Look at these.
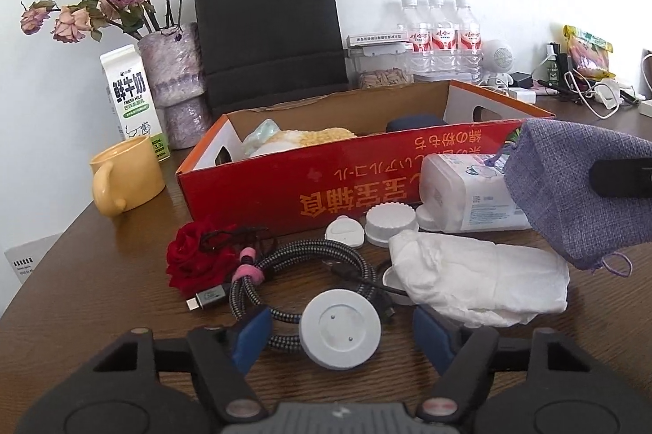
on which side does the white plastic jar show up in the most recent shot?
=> Right.
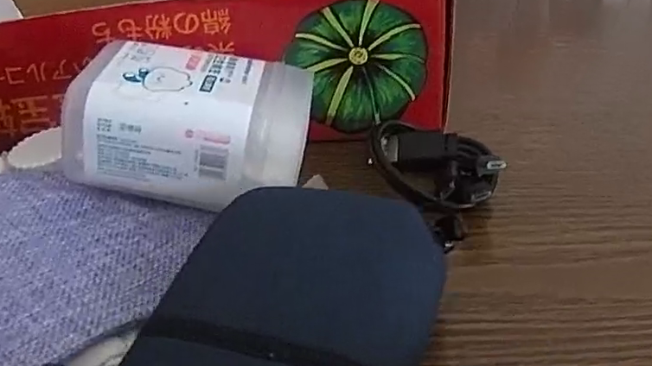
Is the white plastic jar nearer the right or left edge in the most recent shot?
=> Left.
